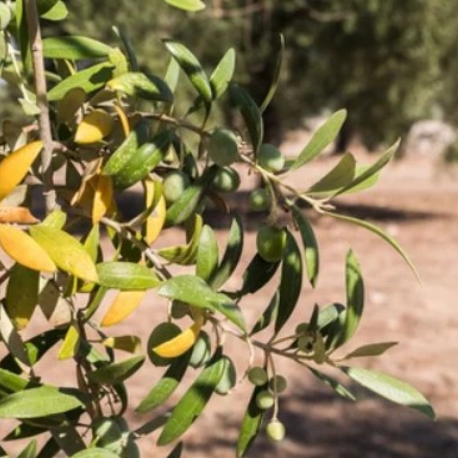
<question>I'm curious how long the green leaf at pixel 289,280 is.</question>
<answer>2 inches</answer>
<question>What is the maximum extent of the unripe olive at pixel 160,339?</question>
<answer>1 inch</answer>
